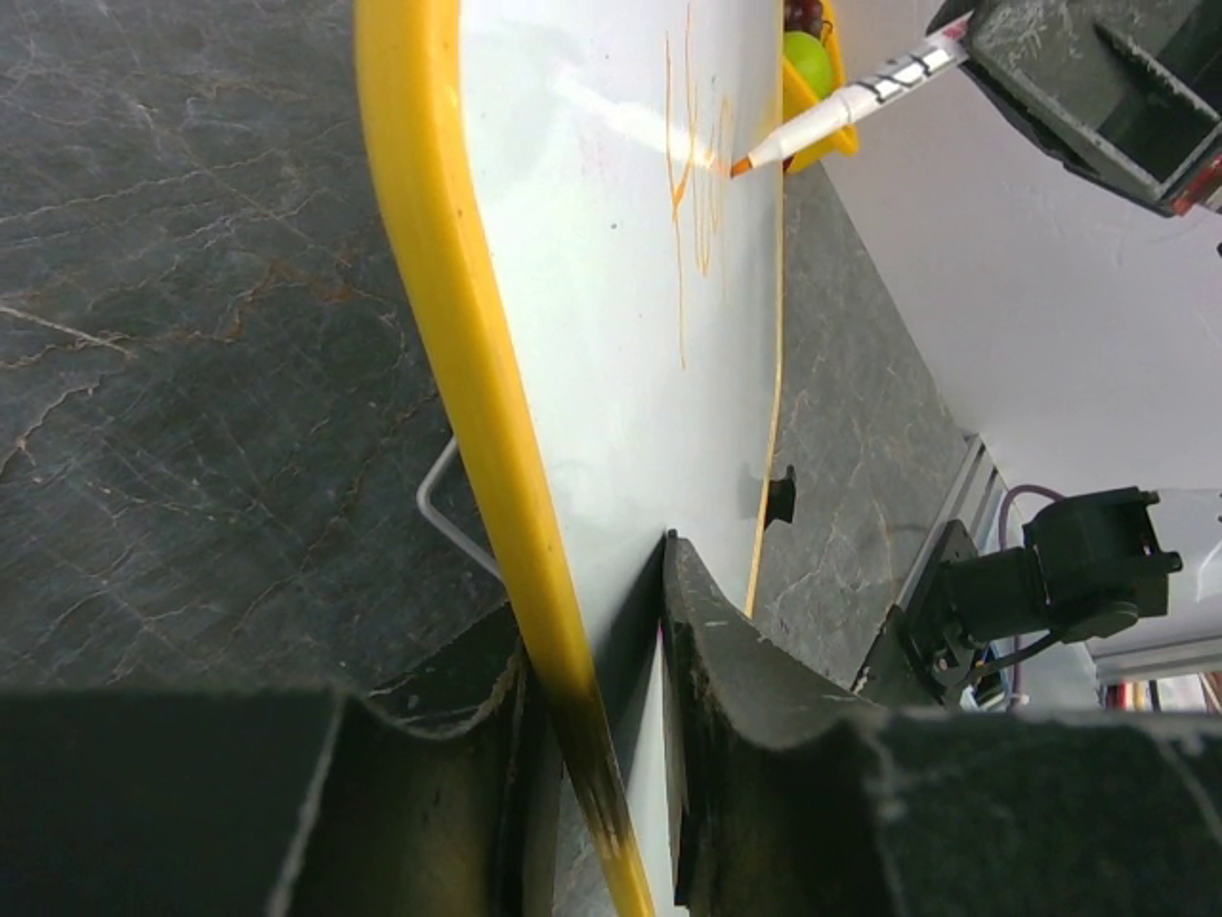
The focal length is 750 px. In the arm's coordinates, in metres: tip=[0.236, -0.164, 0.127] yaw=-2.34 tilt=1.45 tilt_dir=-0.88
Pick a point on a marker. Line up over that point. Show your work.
Marker: at (940, 52)
Spot straight below the gripper: (611, 558)
Gap right in the image ≈ 0.052 m
Gap up in the image ≈ 0.138 m
Image right, in the arm's axes = (cos(yaw), sin(yaw)) = (cos(-2.34), sin(-2.34)) = (-0.696, -0.718)
Image up, in the arm's axes = (-sin(yaw), cos(yaw)) = (0.718, -0.696)
Move = gap right * image right + gap up * image up = 0.052 * (-0.696, -0.718) + 0.138 * (0.718, -0.696) = (0.063, -0.133) m
Target = tip + move = (0.236, -0.164) + (0.063, -0.133) = (0.299, -0.297) m
Distance to move = sqrt(0.063^2 + (-0.133)^2) = 0.147 m
Lined up before moving (within 0.02 m)? 0.147 >= 0.02, so no
